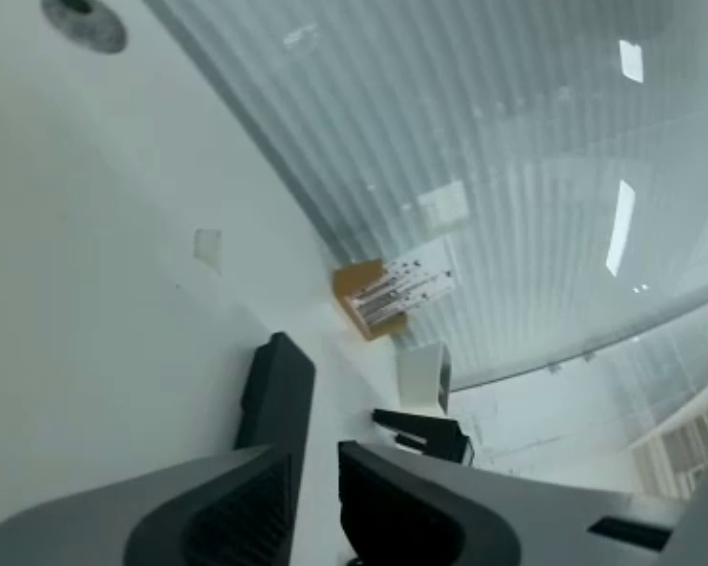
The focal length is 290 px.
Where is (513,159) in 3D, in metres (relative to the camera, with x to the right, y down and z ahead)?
(0.188, -0.144, 0.312)

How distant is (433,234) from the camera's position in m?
0.390

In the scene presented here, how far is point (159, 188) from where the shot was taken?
13.9cm

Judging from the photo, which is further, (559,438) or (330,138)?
(559,438)

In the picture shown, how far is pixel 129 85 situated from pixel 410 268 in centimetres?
31.1

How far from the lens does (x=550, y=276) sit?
1.493 ft

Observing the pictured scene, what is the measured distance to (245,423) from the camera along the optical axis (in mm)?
135

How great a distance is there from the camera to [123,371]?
3.60 inches

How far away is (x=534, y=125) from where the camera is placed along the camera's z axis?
0.920 ft

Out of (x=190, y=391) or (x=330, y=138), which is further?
(x=330, y=138)

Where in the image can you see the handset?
[274, 392]

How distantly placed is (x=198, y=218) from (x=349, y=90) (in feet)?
0.642

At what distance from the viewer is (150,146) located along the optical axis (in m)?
0.139

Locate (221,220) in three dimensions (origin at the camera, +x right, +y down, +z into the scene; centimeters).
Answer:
(-8.9, -4.4, 18.2)

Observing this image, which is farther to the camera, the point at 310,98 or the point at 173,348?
the point at 310,98

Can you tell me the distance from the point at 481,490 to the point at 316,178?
12.68 inches

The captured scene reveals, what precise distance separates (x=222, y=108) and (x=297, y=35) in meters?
0.094

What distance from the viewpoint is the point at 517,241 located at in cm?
40.3
